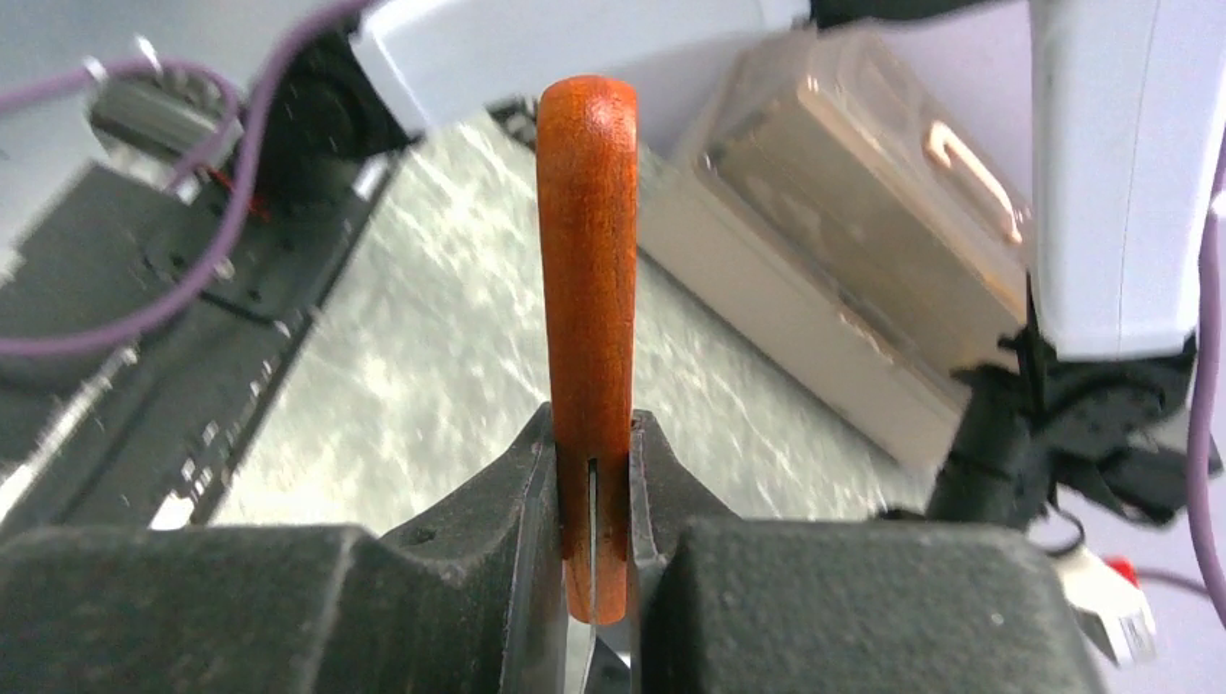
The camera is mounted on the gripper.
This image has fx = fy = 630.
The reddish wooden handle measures 0.014 m across.
